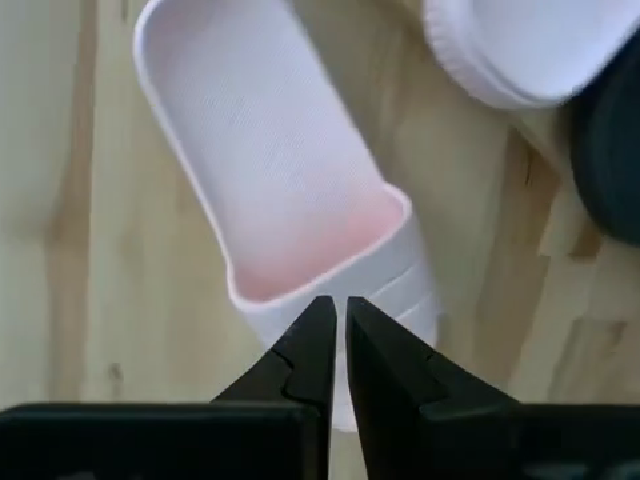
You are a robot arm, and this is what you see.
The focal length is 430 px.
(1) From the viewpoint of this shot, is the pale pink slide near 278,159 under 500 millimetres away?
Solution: Yes.
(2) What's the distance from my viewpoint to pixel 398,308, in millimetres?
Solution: 217 millimetres.
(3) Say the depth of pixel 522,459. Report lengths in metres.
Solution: 0.037 metres.
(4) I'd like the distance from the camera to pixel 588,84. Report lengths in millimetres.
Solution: 185 millimetres.
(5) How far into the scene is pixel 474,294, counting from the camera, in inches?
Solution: 10.9 inches.
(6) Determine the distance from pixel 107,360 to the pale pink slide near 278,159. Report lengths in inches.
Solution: 6.4 inches.
